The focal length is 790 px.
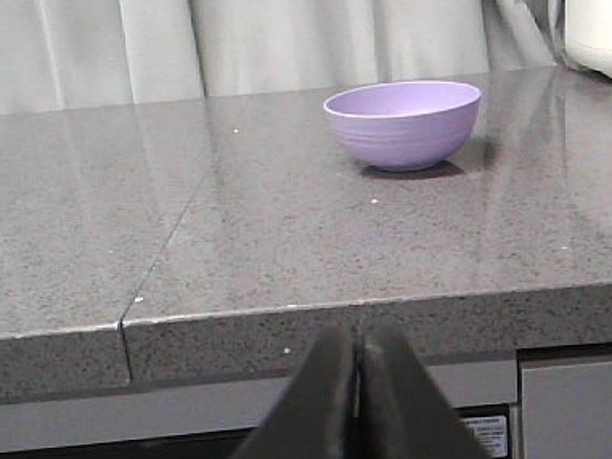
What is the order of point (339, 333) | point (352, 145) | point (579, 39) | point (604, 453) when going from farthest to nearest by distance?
1. point (579, 39)
2. point (352, 145)
3. point (604, 453)
4. point (339, 333)

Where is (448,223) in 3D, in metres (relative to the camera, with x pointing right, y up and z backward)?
(0.100, 0.004, -0.558)

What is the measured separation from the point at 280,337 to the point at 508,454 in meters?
0.171

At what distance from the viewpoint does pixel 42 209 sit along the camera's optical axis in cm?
69.4

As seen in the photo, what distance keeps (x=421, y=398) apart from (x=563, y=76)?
0.955 metres

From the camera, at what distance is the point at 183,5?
1033mm

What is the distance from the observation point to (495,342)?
1.537ft

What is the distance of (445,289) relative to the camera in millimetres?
463

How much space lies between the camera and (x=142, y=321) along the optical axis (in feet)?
1.552

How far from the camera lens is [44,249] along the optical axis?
601mm

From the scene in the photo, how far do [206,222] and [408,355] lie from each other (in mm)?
521

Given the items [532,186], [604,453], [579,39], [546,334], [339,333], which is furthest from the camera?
[579,39]

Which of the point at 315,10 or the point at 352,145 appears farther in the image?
the point at 315,10

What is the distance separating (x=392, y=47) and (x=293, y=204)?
50.3cm

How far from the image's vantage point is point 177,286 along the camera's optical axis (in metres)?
0.512

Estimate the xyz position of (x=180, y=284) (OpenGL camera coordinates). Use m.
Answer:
(-0.078, -0.034, -0.514)

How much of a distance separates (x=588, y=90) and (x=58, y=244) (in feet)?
1.958

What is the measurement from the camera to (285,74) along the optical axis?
1.074 metres

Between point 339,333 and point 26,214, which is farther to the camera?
point 26,214

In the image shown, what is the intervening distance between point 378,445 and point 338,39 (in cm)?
100.5

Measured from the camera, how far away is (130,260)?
1.843ft

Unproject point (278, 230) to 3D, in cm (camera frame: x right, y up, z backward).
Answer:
(-1.9, -0.1, -58.2)

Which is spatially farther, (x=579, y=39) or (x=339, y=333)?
(x=579, y=39)
